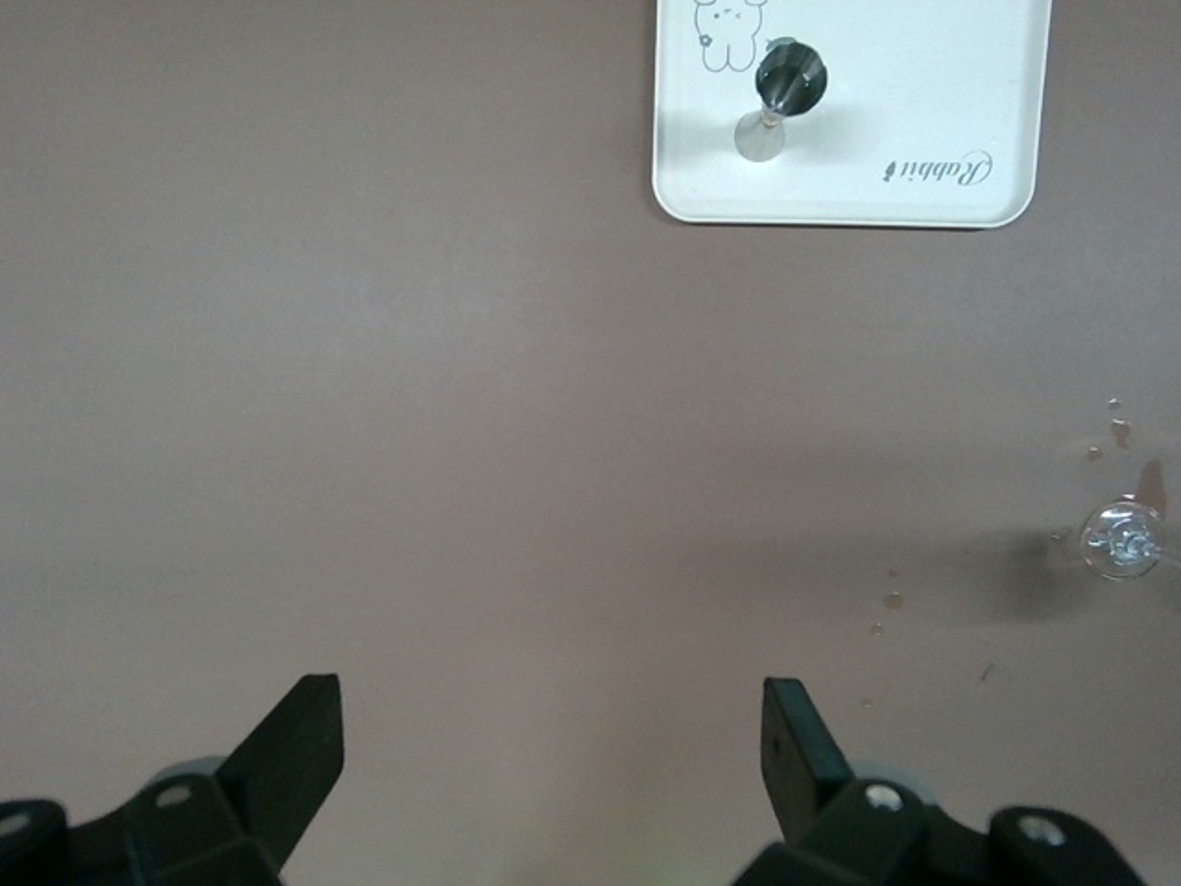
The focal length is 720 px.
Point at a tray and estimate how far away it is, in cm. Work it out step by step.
Pixel: (921, 111)
Endpoints: (654, 114), (1041, 114)
Span in the image = 1041 − 654 = 387 px
True span ≈ 31.2 cm
Distance from the camera = focal length × true span / span in the image = 720 × 31.2 / 387 = 58.0 cm
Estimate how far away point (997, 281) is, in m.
0.590
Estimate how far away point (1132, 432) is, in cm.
60.2
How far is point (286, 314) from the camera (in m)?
0.609
